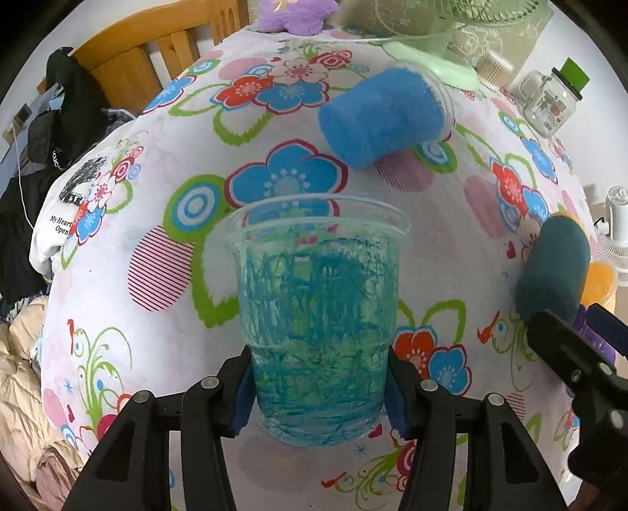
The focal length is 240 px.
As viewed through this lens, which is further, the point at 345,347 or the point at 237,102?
the point at 237,102

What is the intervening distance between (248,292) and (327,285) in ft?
0.091

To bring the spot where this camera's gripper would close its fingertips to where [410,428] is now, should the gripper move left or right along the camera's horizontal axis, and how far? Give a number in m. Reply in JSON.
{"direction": "right", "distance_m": 0.029}

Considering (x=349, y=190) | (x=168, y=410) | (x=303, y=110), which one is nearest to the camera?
(x=168, y=410)

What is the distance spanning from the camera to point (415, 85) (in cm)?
11.4

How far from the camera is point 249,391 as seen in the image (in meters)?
0.082

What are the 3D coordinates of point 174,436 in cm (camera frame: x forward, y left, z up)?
(11.2, 9.4, -10.7)

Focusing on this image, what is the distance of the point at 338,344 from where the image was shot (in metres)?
0.074

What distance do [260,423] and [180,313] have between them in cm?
8.3

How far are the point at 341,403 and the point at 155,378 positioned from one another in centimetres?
12.5

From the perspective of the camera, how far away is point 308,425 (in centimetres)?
7.4

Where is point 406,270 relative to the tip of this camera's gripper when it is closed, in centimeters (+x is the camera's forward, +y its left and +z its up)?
(1.8, -5.9, 3.7)

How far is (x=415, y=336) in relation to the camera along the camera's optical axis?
0.138 metres

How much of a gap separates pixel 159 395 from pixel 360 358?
5.31 inches

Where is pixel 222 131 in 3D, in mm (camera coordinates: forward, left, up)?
(173, 82, 124)

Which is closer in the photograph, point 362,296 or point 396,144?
point 362,296

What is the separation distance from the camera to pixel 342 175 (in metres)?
0.165

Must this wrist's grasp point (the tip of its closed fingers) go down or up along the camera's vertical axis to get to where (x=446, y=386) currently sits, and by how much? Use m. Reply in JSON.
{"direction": "down", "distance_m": 0.039}

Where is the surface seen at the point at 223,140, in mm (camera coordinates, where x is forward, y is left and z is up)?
(171, 79, 113)

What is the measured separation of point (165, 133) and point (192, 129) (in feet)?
0.106

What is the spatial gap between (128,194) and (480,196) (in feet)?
1.018

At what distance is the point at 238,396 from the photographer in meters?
0.072

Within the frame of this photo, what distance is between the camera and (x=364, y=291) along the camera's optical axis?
2.94 inches

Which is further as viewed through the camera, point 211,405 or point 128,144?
point 128,144

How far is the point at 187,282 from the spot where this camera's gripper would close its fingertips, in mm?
88

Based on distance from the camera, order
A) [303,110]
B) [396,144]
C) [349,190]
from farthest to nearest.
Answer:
1. [303,110]
2. [349,190]
3. [396,144]

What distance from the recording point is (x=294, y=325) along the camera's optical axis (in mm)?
74
